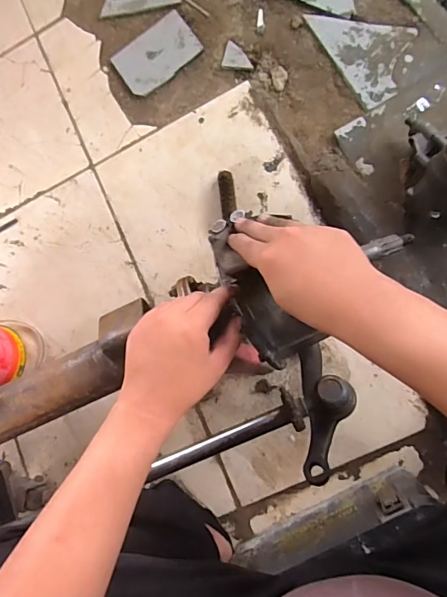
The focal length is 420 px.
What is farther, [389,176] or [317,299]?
[389,176]

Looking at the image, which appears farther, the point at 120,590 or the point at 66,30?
the point at 66,30

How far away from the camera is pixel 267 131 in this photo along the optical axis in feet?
2.892

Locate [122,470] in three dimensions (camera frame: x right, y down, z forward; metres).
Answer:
(-0.089, 0.151, 0.373)

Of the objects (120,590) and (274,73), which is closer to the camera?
(120,590)

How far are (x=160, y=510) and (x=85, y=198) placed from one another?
66.1 centimetres

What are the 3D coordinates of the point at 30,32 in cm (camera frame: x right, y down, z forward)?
(-45.3, -62.2, 99.5)

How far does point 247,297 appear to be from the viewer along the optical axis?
1.582 ft

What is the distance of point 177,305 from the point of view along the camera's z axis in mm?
429

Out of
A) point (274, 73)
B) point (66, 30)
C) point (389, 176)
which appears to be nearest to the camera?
point (389, 176)

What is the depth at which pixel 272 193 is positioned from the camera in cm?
87.2

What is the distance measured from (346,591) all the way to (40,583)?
0.257 meters

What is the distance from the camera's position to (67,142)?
96.6 cm

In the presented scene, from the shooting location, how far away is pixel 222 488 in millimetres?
823

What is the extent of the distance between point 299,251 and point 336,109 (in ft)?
2.047

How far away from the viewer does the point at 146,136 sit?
939 millimetres

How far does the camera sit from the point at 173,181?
92.0 cm

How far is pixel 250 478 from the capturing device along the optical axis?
2.703 feet

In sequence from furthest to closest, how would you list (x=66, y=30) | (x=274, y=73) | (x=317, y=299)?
(x=66, y=30), (x=274, y=73), (x=317, y=299)

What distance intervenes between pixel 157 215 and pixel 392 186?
18.79 inches

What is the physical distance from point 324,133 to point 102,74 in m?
0.518

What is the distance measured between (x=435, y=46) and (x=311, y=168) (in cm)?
31.6

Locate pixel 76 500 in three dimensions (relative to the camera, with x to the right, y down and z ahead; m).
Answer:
(-0.124, 0.171, 0.360)
